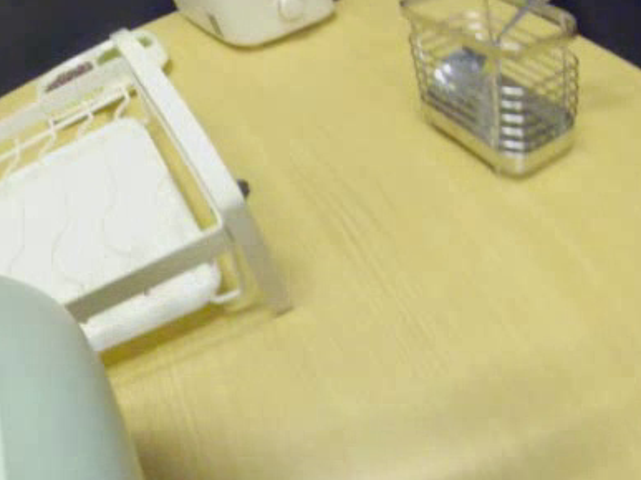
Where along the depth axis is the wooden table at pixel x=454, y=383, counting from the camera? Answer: 0.222 meters
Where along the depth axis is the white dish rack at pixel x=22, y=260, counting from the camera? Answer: 0.339 meters
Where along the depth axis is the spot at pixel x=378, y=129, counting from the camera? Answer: 0.371 meters
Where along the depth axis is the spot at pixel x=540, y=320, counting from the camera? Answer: 0.236 meters
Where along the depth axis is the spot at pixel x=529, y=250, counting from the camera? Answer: 0.267 meters
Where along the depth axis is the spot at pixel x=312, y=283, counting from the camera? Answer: 0.280 meters
